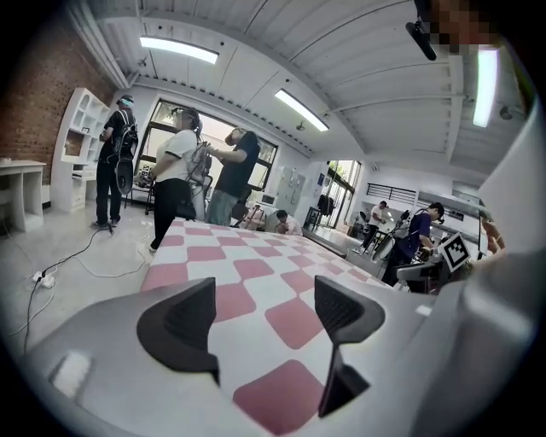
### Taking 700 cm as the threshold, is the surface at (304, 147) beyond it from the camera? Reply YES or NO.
NO

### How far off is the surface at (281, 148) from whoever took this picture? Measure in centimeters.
approx. 377.7 cm

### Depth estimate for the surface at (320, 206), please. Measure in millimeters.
approx. 5139 mm

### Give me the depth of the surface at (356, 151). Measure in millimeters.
approx. 2925 mm

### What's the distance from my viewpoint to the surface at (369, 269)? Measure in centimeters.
approx. 231.8 cm

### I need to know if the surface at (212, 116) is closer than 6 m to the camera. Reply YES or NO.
YES

